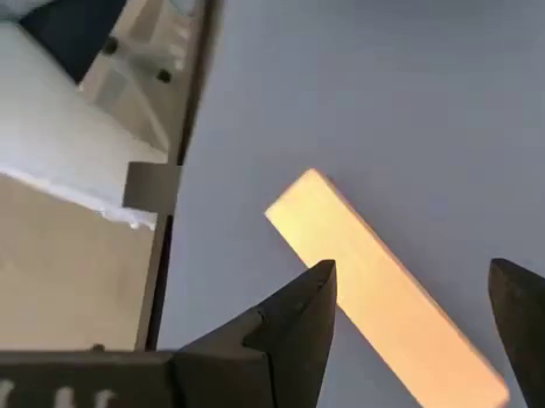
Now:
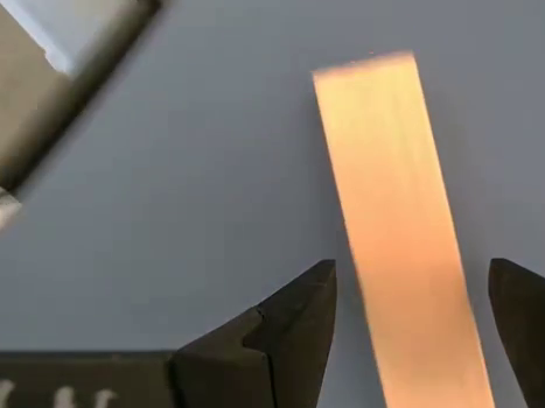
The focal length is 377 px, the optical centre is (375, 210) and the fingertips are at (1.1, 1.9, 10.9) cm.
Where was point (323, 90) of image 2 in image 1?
[274, 218]
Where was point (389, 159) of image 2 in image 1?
[340, 246]
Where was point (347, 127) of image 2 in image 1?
[301, 235]
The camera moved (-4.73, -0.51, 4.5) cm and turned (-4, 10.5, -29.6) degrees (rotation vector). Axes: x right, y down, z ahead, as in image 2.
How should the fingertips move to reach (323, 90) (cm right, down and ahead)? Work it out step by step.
Same point in image 1: (274, 218)
Lens distortion: small
Without the rotation = (274, 218) rotated by (4, -10.5, 29.6) degrees = (215, 119)
Parallax in x = 215 − 323 = -108 px
Pixels from centre = 215 − 375 = -160 px
Depth = (focal length × move right − pixels from centre × move ahead) / parallax = (377 × (-4.73) − (-160) × 4.5) / (-108) = (-1783.21 − (-720)) / (-108) = -1063.21 / (-108) = 9.8 cm
Right of the camera = (x − centre x) × depth / focal length = (323 − 375) × 9.8 / 377 = -1.4 cm
Down from the camera = (y − centre y) × depth / focal length = (90 − 210) × 9.8 / 377 = -3.1 cm
From the fingertips = (right, down, depth) − fingertips = (-1.4, -3.1, 9.8) − (1.1, 1.9, 10.9) = (-2.5, -5.0, -1.1) cm
Would closing now pinch that exact spot? no
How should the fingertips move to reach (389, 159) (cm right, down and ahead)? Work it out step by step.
Same point in image 1: (340, 246)
Lens distortion: small
Without the rotation = (340, 246) rotated by (4, -10.5, 29.6) degrees = (264, 181)
Parallax in x = 264 − 389 = -125 px
Pixels from centre = 264 − 375 = -111 px
Depth = (focal length × move right − pixels from centre × move ahead) / parallax = (377 × (-4.73) − (-111) × 4.5) / (-125) = (-1783.21 − (-499.5)) / (-125) = -1283.71 / (-125) = 10.3 cm
Right of the camera = (x − centre x) × depth / focal length = (389 − 375) × 10.3 / 377 = 0.4 cm
Down from the camera = (y − centre y) × depth / focal length = (159 − 210) × 10.3 / 377 = -1.4 cm
From the fingertips = (right, down, depth) − fingertips = (0.4, -1.4, 10.3) − (1.1, 1.9, 10.9) = (-0.7, -3.3, -0.6) cm
Would closing now pinch that exact spot? no
